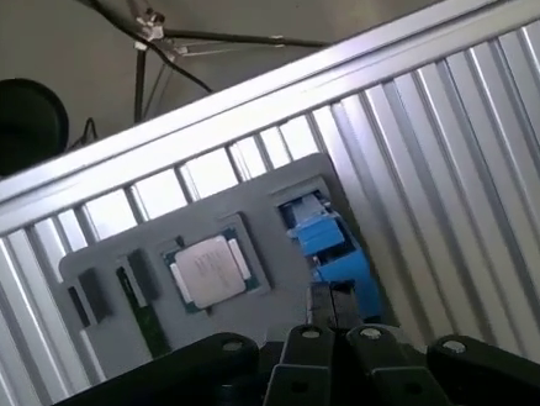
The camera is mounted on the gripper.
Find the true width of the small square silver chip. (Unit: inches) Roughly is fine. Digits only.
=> 2
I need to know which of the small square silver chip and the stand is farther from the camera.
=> stand
